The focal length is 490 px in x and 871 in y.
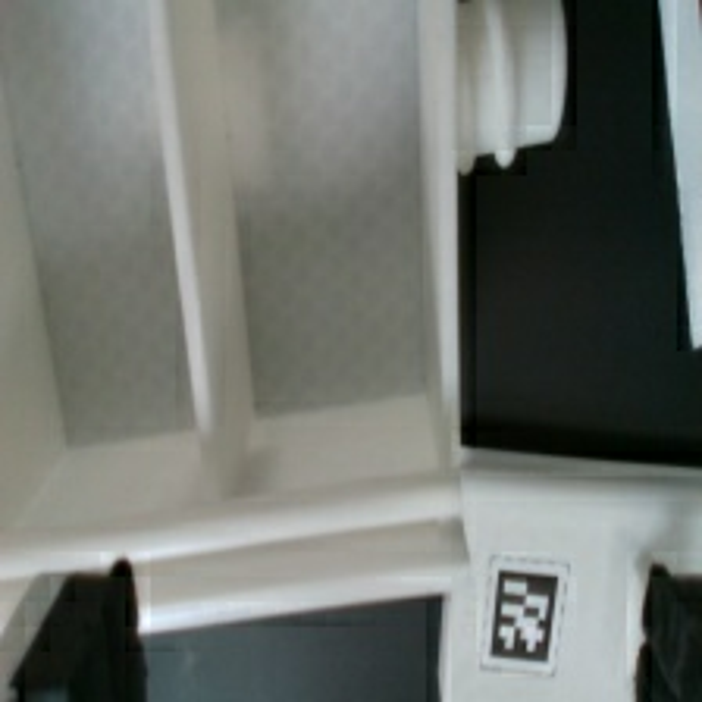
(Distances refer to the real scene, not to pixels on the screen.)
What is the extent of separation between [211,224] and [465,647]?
0.381 ft

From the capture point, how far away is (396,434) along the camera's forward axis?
0.502 feet

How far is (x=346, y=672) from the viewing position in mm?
190

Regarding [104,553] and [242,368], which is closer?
[104,553]

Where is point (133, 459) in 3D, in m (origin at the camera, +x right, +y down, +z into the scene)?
(-0.073, 0.021, 0.162)

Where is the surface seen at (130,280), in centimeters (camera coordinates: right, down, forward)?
(-7.2, -1.2, 15.9)

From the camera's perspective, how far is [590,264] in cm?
16.0

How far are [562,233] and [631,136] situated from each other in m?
0.025

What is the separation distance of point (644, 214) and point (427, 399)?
0.248 feet

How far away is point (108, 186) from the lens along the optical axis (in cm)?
15.4

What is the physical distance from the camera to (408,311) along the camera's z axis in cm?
15.9

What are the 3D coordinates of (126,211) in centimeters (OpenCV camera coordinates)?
(-7.1, -2.4, 15.5)

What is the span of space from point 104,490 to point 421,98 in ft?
0.384

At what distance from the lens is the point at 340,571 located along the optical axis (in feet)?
0.374

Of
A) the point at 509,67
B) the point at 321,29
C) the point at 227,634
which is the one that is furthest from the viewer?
the point at 227,634

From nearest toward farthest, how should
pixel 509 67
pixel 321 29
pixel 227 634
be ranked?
pixel 509 67 → pixel 321 29 → pixel 227 634

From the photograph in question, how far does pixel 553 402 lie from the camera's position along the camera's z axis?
0.169m

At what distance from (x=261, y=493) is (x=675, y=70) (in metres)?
0.141

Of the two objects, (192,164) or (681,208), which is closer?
(192,164)

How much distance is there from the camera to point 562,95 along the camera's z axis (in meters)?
0.115

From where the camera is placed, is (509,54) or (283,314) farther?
(283,314)

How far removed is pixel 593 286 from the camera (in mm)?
161

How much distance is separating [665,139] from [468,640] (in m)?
0.111
